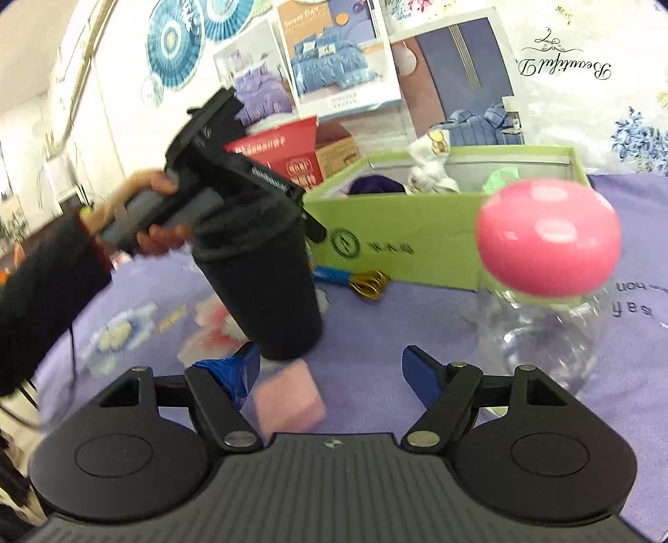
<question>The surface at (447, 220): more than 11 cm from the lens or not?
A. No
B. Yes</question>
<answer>B</answer>
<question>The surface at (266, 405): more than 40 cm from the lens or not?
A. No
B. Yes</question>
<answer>A</answer>
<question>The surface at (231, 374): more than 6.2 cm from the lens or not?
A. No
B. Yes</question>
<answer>B</answer>
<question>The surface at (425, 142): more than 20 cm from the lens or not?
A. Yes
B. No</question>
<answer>A</answer>
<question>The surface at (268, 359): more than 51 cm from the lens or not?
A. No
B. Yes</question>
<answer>A</answer>
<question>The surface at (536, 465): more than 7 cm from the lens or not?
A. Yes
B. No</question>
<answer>B</answer>
